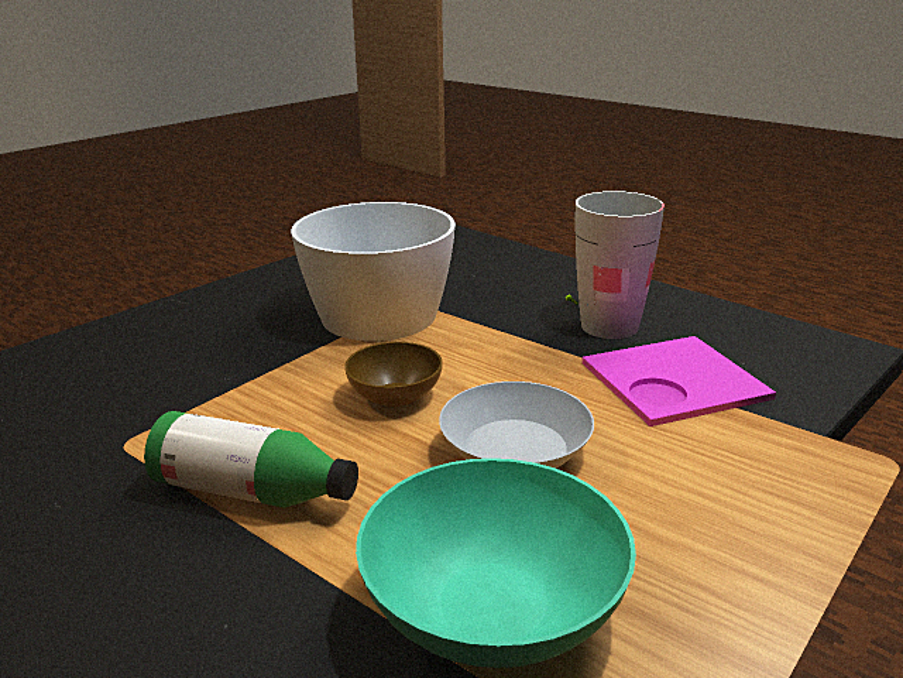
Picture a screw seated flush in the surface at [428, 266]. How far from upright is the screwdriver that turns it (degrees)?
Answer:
81
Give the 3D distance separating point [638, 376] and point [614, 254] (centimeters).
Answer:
13.1
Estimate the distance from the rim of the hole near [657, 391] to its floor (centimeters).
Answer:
0.6
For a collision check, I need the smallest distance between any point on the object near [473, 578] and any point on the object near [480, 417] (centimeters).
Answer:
3.4
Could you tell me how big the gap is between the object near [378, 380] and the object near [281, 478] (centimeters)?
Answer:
10.1
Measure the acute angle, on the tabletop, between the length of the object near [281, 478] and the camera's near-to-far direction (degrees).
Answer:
72
